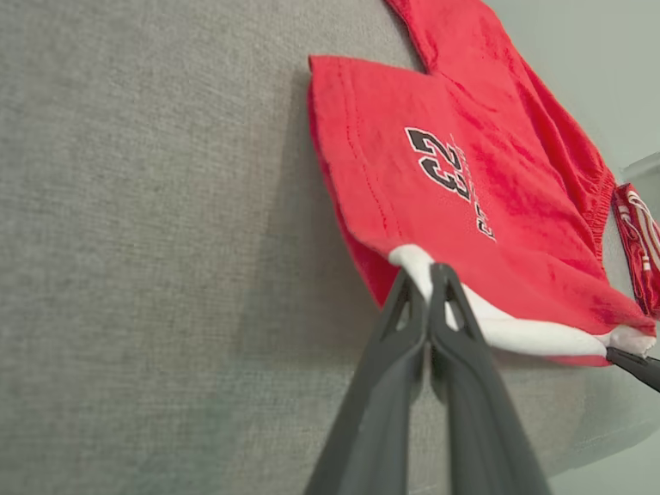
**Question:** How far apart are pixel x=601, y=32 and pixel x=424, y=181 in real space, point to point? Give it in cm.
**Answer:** 87.6 centimeters

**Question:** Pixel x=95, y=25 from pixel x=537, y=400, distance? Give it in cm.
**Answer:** 29.8 centimeters

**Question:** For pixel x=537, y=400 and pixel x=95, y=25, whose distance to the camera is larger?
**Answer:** Pixel x=537, y=400

